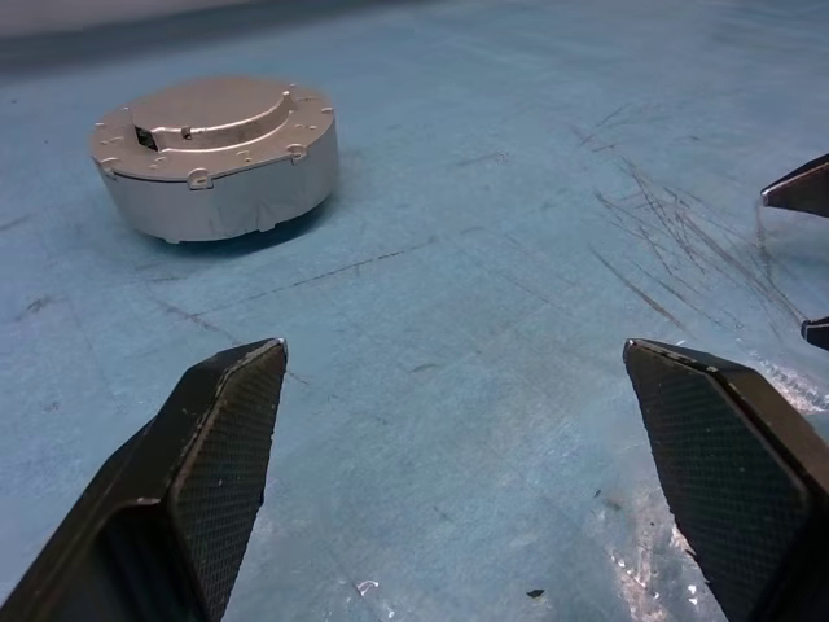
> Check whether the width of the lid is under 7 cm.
nope
